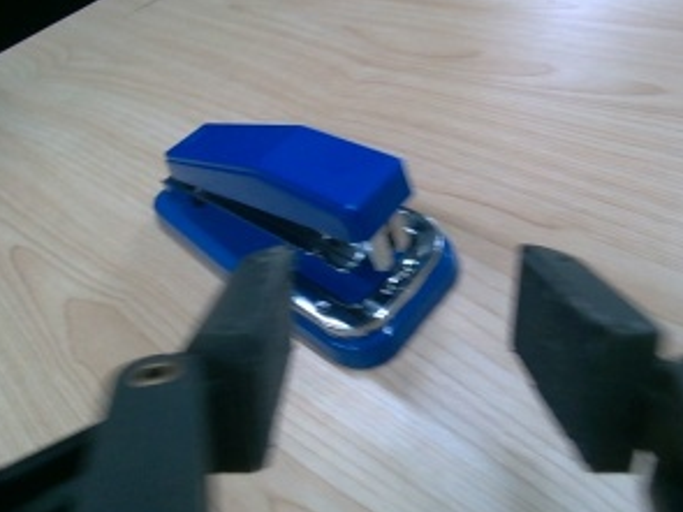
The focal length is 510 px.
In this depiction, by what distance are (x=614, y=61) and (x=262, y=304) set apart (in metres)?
0.23

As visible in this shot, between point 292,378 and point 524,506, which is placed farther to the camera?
point 292,378

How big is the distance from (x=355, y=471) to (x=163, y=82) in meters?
0.28

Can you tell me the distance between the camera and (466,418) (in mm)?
142

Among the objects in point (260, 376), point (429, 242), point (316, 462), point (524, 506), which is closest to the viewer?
point (260, 376)

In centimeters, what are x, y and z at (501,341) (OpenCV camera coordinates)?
(5.0, 2.7, 15.4)

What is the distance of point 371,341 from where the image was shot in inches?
6.11

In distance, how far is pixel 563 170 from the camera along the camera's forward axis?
0.640 feet

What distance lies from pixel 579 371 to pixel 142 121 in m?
0.29

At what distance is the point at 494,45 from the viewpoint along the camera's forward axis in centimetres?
26.6

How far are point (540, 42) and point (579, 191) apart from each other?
4.47 inches

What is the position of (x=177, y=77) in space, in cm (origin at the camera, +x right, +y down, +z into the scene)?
(-10.4, -11.4, 32.6)

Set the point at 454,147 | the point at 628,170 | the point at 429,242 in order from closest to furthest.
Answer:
the point at 429,242 < the point at 628,170 < the point at 454,147

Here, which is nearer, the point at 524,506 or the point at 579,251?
the point at 524,506

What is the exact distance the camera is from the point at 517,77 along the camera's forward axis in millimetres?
243

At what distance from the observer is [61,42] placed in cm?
41.5

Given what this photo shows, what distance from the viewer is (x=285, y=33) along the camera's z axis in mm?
333

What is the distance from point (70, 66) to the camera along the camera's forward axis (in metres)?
0.38

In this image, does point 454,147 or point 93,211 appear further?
point 93,211

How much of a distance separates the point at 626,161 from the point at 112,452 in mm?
200

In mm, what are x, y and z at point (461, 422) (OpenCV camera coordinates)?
(34, 47, 141)

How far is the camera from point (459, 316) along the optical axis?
164 mm

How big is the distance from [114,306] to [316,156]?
0.363ft
